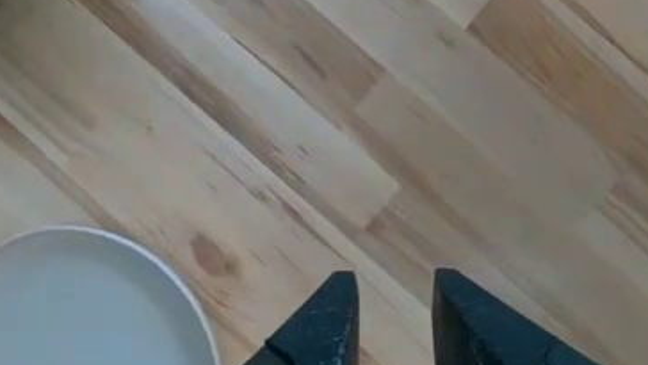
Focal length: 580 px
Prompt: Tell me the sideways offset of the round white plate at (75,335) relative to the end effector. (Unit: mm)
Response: left by 181 millimetres

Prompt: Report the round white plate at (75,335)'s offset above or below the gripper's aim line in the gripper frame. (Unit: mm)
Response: down by 156 millimetres

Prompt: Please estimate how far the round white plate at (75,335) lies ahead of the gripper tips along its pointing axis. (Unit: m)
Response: 0.218 metres

